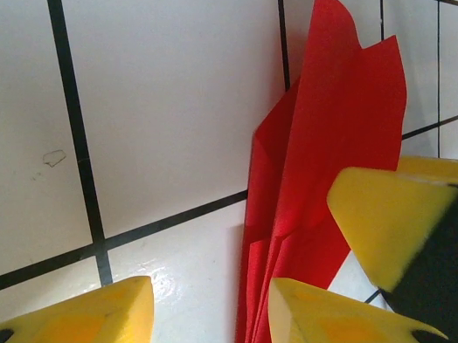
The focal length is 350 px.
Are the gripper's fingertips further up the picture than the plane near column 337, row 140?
No.
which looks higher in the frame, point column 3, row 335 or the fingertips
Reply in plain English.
In the frame, the fingertips appear higher than point column 3, row 335.
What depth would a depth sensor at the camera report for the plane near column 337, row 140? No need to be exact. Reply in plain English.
In camera coordinates, the plane near column 337, row 140 has a depth of 18 centimeters.
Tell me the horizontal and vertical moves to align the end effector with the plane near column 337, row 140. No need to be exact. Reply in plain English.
The sideways and vertical offset from the gripper's axis to the plane near column 337, row 140 is 7 centimeters to the right and 1 centimeter up.
